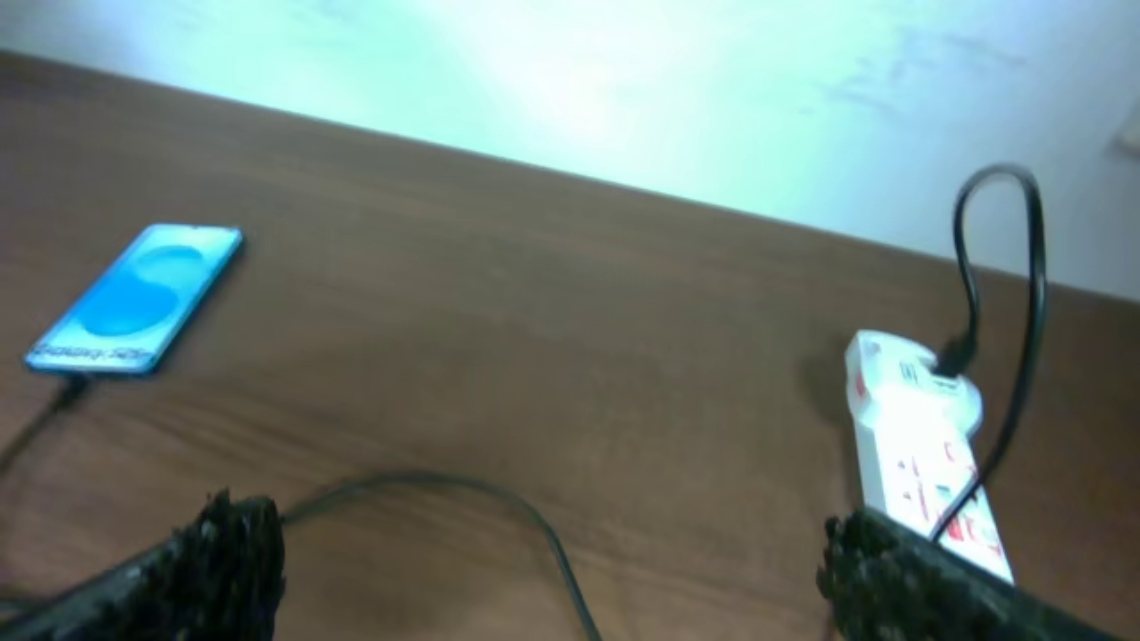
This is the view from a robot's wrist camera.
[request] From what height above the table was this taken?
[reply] Approx. 29.2 cm
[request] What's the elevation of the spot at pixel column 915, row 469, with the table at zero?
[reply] Approx. 2.5 cm
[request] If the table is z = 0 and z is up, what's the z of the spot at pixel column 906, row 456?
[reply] Approx. 2.6 cm
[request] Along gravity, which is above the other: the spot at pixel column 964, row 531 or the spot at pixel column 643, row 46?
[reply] The spot at pixel column 643, row 46
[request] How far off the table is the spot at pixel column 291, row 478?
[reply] Approx. 0.0 cm
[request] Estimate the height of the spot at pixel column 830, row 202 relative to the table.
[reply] Approx. 3.2 cm
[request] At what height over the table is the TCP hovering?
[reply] Approx. 20.4 cm
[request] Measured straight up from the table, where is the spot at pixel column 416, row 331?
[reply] Approx. 0.0 cm
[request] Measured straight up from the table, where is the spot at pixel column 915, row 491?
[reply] Approx. 2.5 cm
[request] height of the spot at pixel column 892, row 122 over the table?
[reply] Approx. 11.9 cm
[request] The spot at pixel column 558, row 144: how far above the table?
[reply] Approx. 3.0 cm
